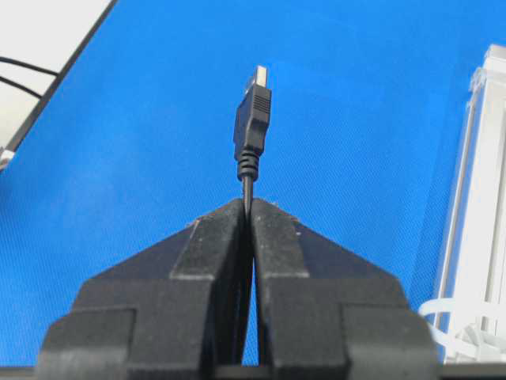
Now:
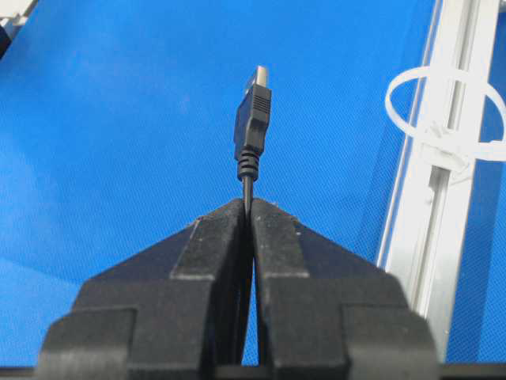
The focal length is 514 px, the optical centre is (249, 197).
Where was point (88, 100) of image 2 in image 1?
[74, 259]
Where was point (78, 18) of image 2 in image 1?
[69, 156]
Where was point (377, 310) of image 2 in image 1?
on the gripper
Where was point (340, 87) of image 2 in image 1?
[359, 251]
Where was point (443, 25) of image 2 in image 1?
[477, 194]
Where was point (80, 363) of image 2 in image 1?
on the gripper
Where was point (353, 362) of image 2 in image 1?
on the gripper
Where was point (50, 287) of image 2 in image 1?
out of view
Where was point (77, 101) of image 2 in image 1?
[62, 261]
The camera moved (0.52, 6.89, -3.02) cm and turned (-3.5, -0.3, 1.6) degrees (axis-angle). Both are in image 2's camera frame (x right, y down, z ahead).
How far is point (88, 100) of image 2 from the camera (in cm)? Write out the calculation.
Same point in image 1: (74, 259)
Lens distortion: small
Without the rotation = (74, 259) rotated by (3.5, 0.3, -1.6) degrees = (79, 232)
Shift in y = 232 − 100 = 132 px
Pixels from centre = 232 − 197 = 35 px
Depth = (focal length × move down − pixels from centre × move ahead) ÷ shift = (514 × 6.89 − 35 × (-3.02)) ÷ 132 = (3541.46 − (-105.7)) ÷ 132 = 3647.16 ÷ 132 = 27.6 cm
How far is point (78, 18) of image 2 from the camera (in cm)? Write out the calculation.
Same point in image 1: (69, 156)
Lens distortion: small
Without the rotation = (69, 156) rotated by (3.5, 0.3, -1.6) degrees = (69, 129)
Shift in y = 129 − 18 = 111 px
Pixels from centre = 129 − 197 = -68 px
Depth = (focal length × move down − pixels from centre × move ahead) ÷ shift = (514 × 6.89 − (-68) × (-3.02)) ÷ 111 = (3541.46 − 205.36) ÷ 111 = 3336.1 ÷ 111 = 30.1 cm
